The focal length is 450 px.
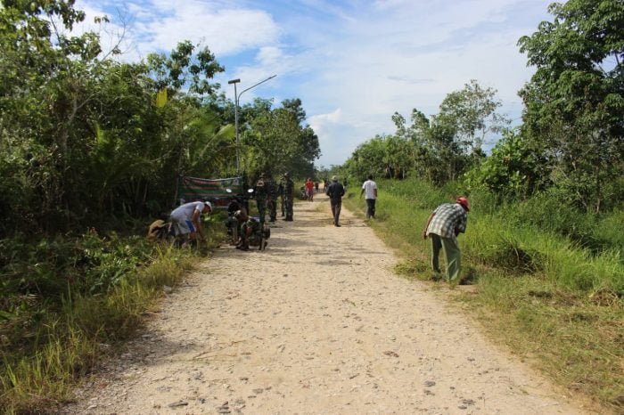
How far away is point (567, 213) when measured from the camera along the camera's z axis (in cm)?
1056

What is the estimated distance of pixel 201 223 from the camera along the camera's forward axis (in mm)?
11930

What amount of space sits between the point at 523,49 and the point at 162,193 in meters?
12.2

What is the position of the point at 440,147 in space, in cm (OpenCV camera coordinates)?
(584, -273, 2047)

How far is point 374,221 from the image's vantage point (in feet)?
49.9

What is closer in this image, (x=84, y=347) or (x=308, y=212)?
(x=84, y=347)

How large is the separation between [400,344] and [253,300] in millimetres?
2288

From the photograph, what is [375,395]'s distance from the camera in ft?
11.6

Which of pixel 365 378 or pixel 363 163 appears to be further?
pixel 363 163

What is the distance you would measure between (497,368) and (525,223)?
6452 millimetres

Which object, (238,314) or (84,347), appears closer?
(84,347)

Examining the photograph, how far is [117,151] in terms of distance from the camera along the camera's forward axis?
9570 mm

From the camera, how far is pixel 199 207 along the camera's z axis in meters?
8.69

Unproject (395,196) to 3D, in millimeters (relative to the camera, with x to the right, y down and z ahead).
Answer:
(3827, -512, 20734)

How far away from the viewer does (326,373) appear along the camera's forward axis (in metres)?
3.93

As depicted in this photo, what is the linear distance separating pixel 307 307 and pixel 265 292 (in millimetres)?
943

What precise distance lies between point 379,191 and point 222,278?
18.5 m

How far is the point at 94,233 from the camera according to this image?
8.51m

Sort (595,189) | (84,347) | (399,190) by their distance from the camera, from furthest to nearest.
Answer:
(399,190), (595,189), (84,347)

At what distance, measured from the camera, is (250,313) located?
18.2 ft

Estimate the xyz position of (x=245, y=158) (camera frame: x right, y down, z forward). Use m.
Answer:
(-3.22, -2.40, 21.88)

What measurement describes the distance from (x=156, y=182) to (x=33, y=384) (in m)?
8.83

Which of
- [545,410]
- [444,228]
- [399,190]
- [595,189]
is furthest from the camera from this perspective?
[399,190]
